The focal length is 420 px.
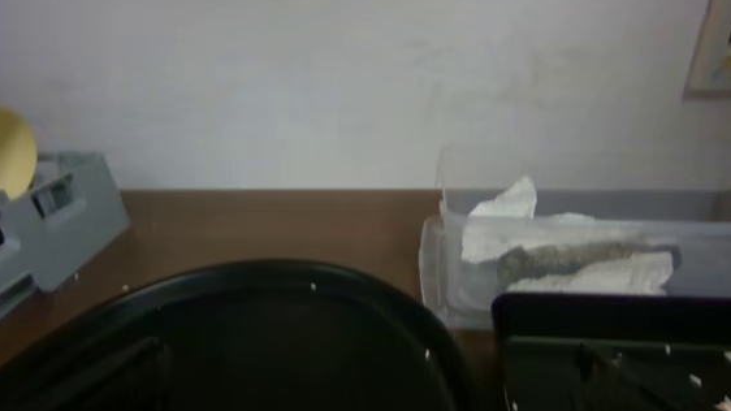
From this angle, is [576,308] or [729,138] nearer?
[576,308]

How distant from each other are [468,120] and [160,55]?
44.1 centimetres

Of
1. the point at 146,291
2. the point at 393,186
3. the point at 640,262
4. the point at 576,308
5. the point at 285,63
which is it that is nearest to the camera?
the point at 576,308

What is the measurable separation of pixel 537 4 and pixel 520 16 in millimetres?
23

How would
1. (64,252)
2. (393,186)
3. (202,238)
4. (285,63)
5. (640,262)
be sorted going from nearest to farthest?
(640,262) → (64,252) → (202,238) → (285,63) → (393,186)

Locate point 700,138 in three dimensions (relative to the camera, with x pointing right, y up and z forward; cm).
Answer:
(45.4, 9.1, 56.3)

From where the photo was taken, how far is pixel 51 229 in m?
0.442

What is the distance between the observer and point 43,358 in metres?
0.347

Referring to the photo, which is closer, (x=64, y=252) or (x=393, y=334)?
(x=393, y=334)

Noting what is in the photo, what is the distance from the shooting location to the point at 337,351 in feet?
1.120

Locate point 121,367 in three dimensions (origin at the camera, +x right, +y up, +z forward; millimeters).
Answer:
(-45, -30, 78)

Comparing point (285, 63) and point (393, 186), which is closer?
point (285, 63)

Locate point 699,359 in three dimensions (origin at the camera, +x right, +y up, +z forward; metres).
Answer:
(0.253, -0.117, 0.315)

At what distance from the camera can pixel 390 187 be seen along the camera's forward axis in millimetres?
642

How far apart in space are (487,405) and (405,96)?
40.9 centimetres

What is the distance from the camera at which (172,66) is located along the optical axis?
0.596 meters

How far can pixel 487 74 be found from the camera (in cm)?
55.6

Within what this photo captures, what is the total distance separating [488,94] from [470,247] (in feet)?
0.888

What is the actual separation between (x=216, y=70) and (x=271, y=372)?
1.434 ft

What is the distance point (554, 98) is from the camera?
0.560 metres

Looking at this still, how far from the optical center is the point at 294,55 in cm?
57.1

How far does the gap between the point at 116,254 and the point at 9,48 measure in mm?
376

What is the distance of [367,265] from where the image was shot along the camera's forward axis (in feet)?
1.506
